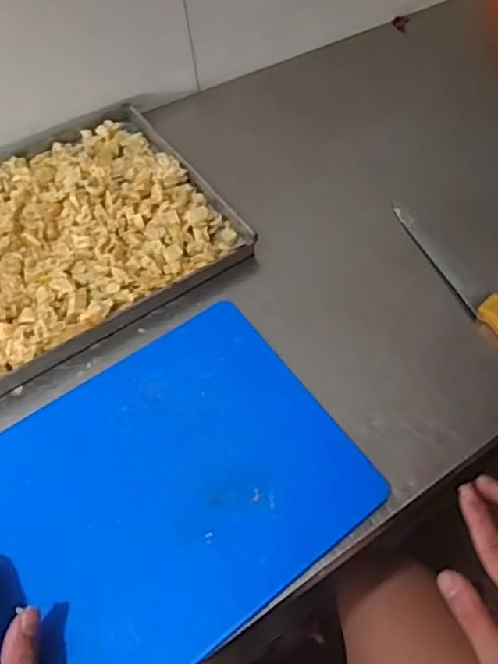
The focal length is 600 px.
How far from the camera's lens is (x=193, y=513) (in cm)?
49.7

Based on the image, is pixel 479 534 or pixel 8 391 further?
pixel 8 391

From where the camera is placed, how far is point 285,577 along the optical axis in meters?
0.47

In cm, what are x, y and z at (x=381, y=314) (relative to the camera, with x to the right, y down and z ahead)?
(12.9, -1.7, 58.0)

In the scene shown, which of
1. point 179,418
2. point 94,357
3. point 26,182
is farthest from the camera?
point 26,182

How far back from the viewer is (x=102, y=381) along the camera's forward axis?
22.17 inches

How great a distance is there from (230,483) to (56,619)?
14.9 centimetres

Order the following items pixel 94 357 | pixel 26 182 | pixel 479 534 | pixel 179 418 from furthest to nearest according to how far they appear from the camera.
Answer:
pixel 26 182, pixel 94 357, pixel 179 418, pixel 479 534

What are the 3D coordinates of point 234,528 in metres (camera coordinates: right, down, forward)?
(-0.010, 0.148, 0.487)

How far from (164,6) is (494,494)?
65.3cm

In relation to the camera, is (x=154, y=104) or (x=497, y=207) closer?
(x=497, y=207)

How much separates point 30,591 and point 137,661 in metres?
0.09

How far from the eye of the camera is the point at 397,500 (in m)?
0.50

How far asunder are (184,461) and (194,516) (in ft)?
0.15

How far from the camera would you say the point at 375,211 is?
67.6cm

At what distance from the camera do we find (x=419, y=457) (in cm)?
51.2

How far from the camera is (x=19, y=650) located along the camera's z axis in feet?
1.39

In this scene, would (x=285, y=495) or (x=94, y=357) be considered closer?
(x=285, y=495)

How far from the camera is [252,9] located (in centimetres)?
76.2

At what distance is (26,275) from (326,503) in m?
0.37

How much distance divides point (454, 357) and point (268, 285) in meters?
0.20

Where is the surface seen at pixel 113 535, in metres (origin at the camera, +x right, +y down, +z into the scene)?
(-0.102, 0.154, 0.497)

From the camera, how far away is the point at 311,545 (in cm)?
47.5
